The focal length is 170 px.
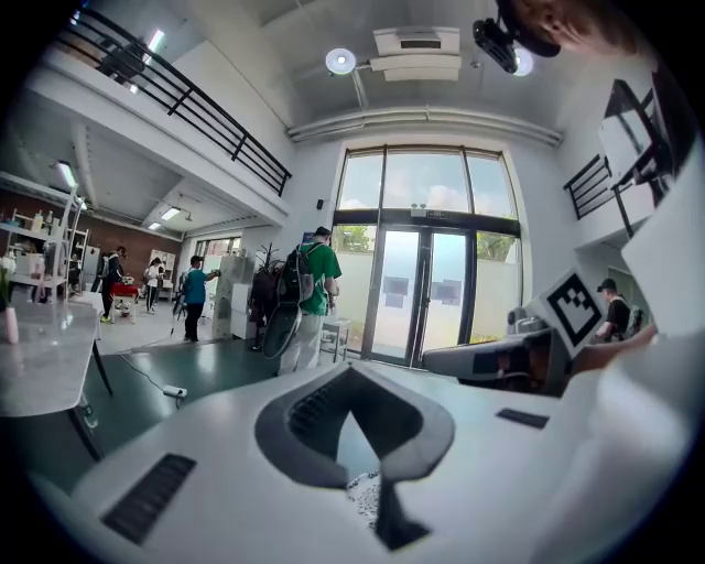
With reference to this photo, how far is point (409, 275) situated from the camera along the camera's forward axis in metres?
2.688

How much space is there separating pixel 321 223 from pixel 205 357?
2.841m

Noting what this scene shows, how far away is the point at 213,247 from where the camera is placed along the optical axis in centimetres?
457.3

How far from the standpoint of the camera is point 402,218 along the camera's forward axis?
9.079 ft

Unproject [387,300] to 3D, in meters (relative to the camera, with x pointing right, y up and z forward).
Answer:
(0.595, -0.299, 2.759)

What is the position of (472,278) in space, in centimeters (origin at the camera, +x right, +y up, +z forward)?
(191.5, 7.1, 231.2)

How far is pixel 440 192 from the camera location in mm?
2670

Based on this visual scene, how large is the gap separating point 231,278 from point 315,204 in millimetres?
2239

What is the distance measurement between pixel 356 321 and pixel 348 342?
41.2cm

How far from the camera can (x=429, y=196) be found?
2729mm

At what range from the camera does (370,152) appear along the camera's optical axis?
126.33 inches

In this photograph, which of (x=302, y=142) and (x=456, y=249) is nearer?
(x=456, y=249)

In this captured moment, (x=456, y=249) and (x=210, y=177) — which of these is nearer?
(x=210, y=177)

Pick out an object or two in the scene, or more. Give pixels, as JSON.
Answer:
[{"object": "speckled cushion", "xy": [362, 497]}]

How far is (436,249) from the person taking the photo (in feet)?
8.465

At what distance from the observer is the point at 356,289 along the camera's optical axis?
2952 millimetres

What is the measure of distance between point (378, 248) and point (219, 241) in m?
5.066
